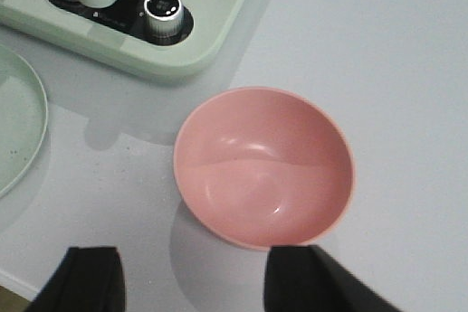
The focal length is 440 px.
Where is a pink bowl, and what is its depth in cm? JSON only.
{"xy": [263, 165], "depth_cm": 38.1}
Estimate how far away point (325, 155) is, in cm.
36.5
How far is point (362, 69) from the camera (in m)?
0.444
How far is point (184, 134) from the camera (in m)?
0.341
